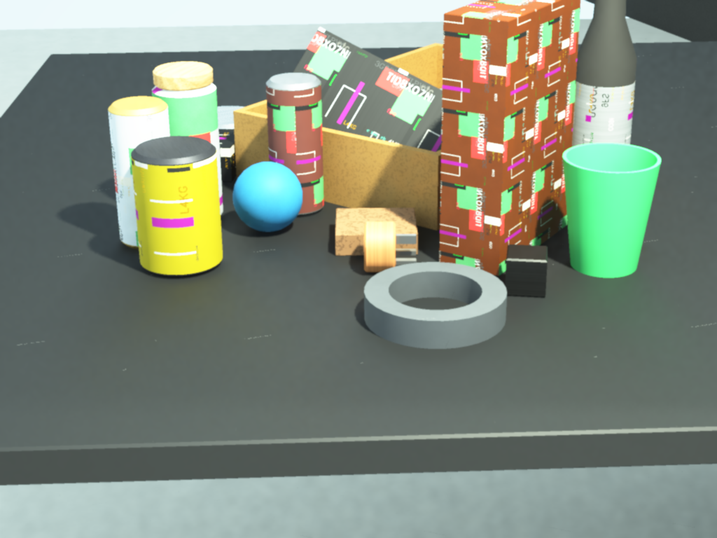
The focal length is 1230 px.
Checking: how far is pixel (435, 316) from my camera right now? 95.1 cm
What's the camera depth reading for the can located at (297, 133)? 118.1 cm
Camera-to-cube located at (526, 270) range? 103.0 cm
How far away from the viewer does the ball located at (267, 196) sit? 114.2 cm
